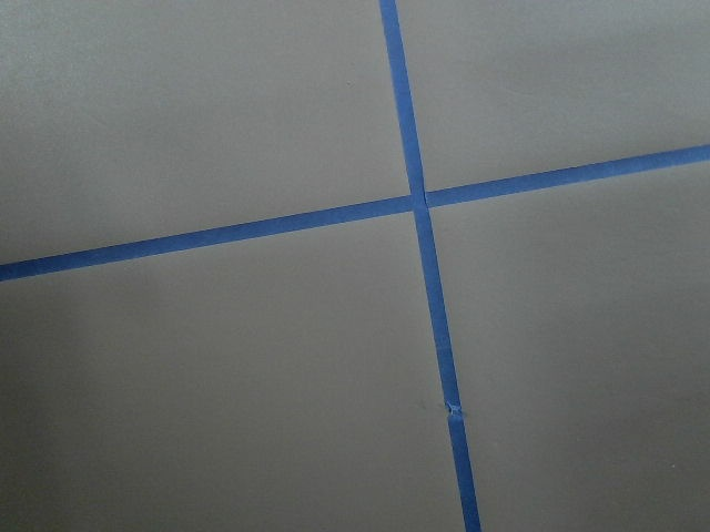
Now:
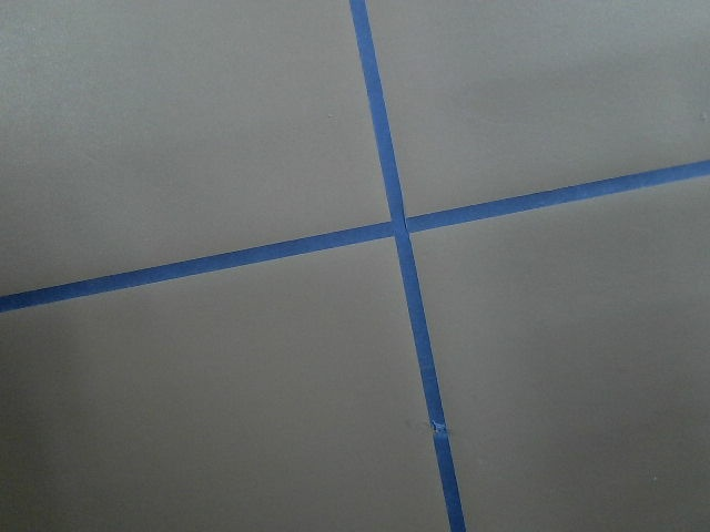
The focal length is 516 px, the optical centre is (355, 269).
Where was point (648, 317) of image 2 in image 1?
[673, 301]
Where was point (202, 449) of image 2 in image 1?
[209, 427]
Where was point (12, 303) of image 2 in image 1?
[13, 271]
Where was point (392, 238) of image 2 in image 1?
[410, 213]
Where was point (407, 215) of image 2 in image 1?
[427, 189]
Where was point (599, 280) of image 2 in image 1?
[624, 262]
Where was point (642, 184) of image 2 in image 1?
[672, 162]
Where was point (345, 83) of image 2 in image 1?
[366, 49]
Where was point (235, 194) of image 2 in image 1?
[248, 163]
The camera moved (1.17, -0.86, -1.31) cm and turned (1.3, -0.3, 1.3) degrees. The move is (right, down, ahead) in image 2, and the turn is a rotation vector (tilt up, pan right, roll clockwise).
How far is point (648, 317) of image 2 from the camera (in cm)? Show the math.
Same point in image 1: (673, 301)
Lens distortion: small
With the camera's turn undone = (673, 301) rotated by (-1.3, 0.3, -1.3) degrees = (678, 306)
Shift in x = 678 - 648 = 30 px
Pixels from centre = 678 - 355 = 323 px
Depth = (focal length × move right - pixels from centre × move ahead) / shift = (516 × 1.17 - 323 × (-1.31)) / 30 = (603.72 - (-423.13)) / 30 = 1026.85 / 30 = 34.2 cm
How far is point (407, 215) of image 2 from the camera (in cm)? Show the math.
Same point in image 1: (427, 189)
Lens distortion: small
With the camera's turn undone = (427, 189) rotated by (-1.3, 0.3, -1.3) degrees = (428, 199)
Shift in x = 428 - 407 = 21 px
Pixels from centre = 428 - 355 = 73 px
Depth = (focal length × move right - pixels from centre × move ahead) / shift = (516 × 1.17 - 73 × (-1.31)) / 21 = (603.72 - (-95.63)) / 21 = 699.35 / 21 = 33.3 cm
